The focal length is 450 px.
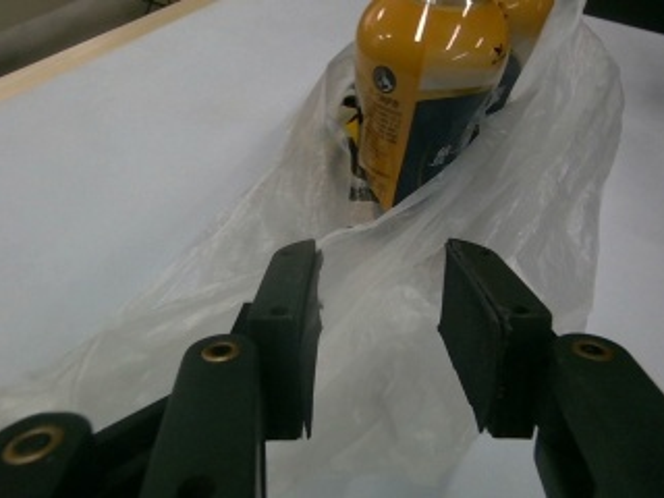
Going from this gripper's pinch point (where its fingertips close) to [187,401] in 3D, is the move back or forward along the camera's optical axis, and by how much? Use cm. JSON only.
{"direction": "back", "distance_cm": 5.4}

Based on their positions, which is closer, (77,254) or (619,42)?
(77,254)

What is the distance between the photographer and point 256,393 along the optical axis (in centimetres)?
6.1

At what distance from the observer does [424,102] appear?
0.167 m

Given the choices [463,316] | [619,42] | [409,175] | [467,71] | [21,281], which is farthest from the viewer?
[619,42]

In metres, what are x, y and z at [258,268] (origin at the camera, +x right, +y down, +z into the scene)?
(-0.041, 0.011, 0.254)

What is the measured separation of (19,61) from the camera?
66.30 inches

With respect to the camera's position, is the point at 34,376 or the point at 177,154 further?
the point at 177,154

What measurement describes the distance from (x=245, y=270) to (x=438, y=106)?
138 millimetres

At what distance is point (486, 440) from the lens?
0.200 metres

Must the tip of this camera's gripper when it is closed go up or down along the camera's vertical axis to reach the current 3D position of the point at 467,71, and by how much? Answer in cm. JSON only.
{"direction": "up", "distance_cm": 7.2}

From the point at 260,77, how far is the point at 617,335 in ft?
1.042

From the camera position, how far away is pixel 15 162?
0.300 meters

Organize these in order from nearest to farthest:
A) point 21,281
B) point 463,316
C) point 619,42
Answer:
1. point 463,316
2. point 21,281
3. point 619,42

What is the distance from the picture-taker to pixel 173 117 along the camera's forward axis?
0.338 metres

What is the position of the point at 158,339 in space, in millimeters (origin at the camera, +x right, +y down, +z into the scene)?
(-85, 44, 222)

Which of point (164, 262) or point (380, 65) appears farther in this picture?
point (164, 262)

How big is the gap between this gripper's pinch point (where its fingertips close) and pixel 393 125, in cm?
8.8

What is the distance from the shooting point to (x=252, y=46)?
40.8 cm

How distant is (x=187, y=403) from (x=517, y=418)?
5.3 centimetres

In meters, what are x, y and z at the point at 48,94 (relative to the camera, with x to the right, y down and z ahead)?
(-0.219, -0.120, 0.349)

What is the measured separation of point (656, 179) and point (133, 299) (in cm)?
35.5

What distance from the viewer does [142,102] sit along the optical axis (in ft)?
1.140

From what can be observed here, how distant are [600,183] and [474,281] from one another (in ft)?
0.911

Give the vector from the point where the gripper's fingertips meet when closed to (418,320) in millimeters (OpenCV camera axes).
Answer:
(32, 28, 110)

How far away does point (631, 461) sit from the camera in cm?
4.6

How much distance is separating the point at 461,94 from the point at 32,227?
25.0cm
